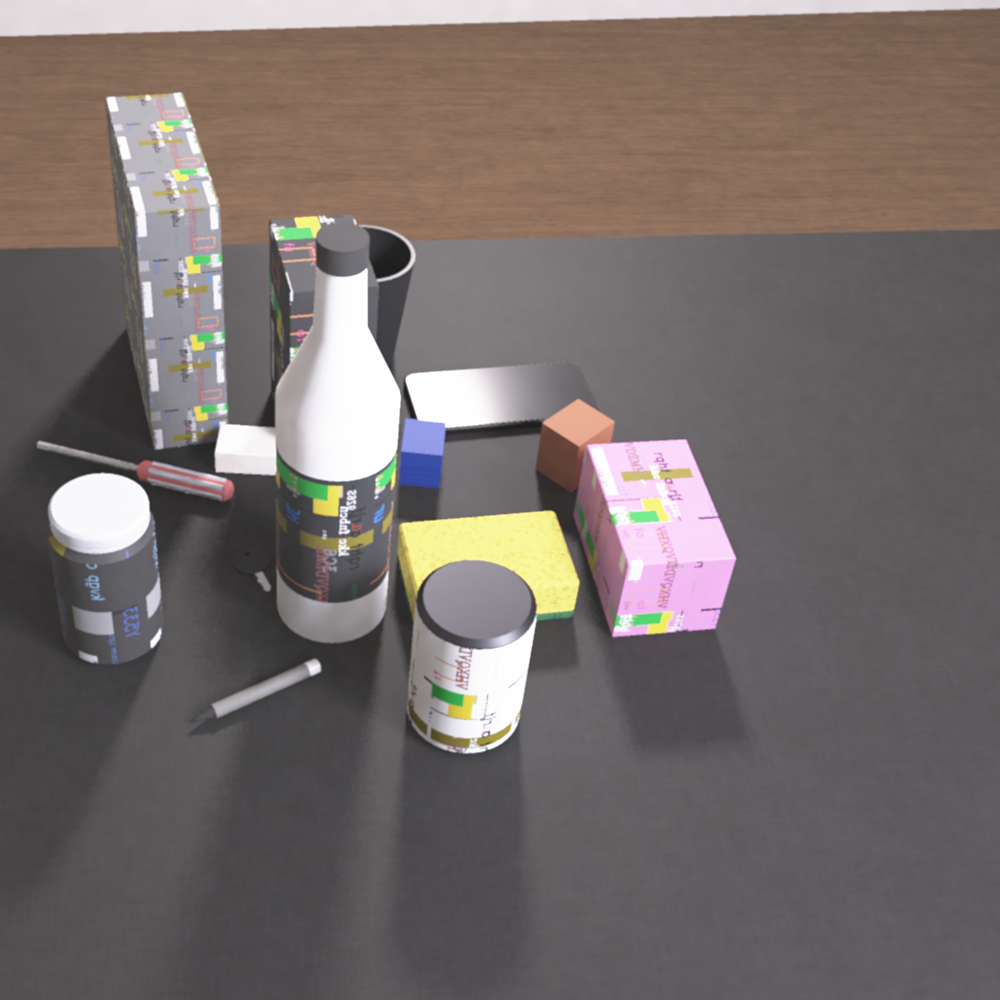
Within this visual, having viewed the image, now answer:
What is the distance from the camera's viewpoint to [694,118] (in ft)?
11.071

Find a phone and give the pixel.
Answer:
(496, 396)

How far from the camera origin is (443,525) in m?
1.043

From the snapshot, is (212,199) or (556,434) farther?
(556,434)

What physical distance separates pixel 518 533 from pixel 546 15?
2890 millimetres

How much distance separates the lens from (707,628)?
104.2 centimetres

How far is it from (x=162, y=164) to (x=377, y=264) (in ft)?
0.777

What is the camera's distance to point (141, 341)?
3.565ft

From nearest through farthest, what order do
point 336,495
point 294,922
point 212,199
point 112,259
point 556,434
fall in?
point 294,922 → point 336,495 → point 212,199 → point 556,434 → point 112,259

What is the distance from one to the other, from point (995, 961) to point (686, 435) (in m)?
0.484

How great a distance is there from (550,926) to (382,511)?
27.6cm

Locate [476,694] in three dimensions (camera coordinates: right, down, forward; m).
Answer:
(-0.014, 0.119, 0.898)

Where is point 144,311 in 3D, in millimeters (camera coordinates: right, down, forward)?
(-250, -133, 1035)

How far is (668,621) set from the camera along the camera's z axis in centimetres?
102.9

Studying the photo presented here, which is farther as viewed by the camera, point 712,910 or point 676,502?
point 676,502

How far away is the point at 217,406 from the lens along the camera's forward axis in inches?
43.81

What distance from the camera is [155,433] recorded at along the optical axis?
1.112m

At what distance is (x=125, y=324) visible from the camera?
4.043ft
